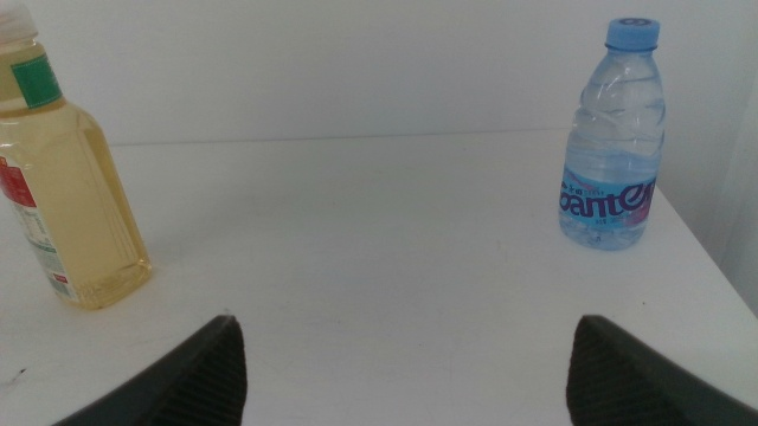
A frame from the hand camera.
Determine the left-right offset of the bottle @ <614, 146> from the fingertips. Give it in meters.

0.153 right

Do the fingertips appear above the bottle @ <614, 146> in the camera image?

no

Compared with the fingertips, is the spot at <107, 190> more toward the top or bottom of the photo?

top

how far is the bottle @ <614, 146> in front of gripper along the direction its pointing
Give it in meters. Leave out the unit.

0.261

